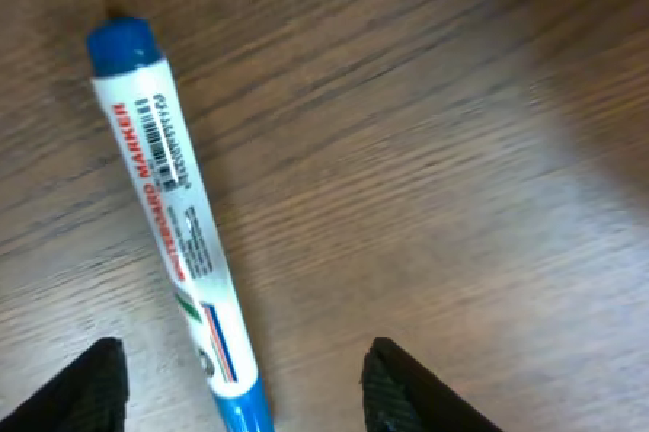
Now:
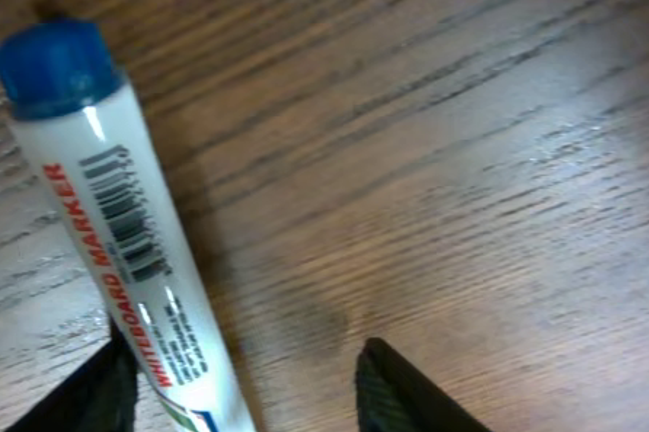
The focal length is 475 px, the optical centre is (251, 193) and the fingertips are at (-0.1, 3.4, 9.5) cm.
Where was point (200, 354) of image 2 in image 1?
[207, 255]
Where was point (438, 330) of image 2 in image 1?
[390, 263]
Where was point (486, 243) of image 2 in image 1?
[419, 188]
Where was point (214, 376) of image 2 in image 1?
[217, 276]
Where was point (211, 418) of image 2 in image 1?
[215, 311]
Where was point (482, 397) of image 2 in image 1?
[432, 328]
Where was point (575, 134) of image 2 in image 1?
[472, 103]
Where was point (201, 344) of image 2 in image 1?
[208, 247]
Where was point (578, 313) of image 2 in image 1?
[501, 251]
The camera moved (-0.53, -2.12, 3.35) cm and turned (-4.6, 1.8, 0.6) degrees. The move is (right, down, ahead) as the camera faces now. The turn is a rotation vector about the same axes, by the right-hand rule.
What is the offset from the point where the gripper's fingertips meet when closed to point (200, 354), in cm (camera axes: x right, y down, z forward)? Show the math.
Match in image 1: (207, 255)
Lens distortion: small
Corrected for the turn = (207, 255) rotated by (4.6, -1.8, -0.6) degrees = (193, 217)
Shift in y = 217 - 354 = -137 px
Pixels from centre = 217 - 193 = 24 px
Depth = (focal length * move down - pixels from centre * move ahead) / shift = (475 * (-2.12) - 24 * 3.35) / (-137) = (-1007 - 80.4) / (-137) = -1087.4 / (-137) = 7.9 cm
Right of the camera = (x - centre x) * depth / focal length = (200 - 251) * 7.9 / 475 = -0.8 cm
Down from the camera = (y - centre y) * depth / focal length = (354 - 193) * 7.9 / 475 = 2.7 cm
Offset = (right, down, depth) - fingertips = (-0.8, 2.7, 7.9) - (-0.1, 3.4, 9.5) = (-0.7, -0.7, -1.6) cm
Is that point where the fingertips would close? maybe
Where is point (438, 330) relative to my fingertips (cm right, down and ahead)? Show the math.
Match in image 1: (390, 263)
Lens distortion: small
Corrected for the turn = (390, 263) rotated by (4.6, -1.8, -0.6) degrees = (373, 223)
Shift in y = 223 - 330 = -107 px
Pixels from centre = 223 - 193 = 30 px
Depth = (focal length * move down - pixels from centre * move ahead) / shift = (475 * (-2.12) - 30 * 3.35) / (-107) = (-1007 - 100.5) / (-107) = -1107.5 / (-107) = 10.4 cm
Right of the camera = (x - centre x) * depth / focal length = (438 - 251) * 10.4 / 475 = 4.1 cm
Down from the camera = (y - centre y) * depth / focal length = (330 - 193) * 10.4 / 475 = 3.0 cm
Offset = (right, down, depth) - fingertips = (4.1, 3.0, 10.4) - (-0.1, 3.4, 9.5) = (4.2, -0.4, 0.9) cm
Is that point where the fingertips would close? maybe
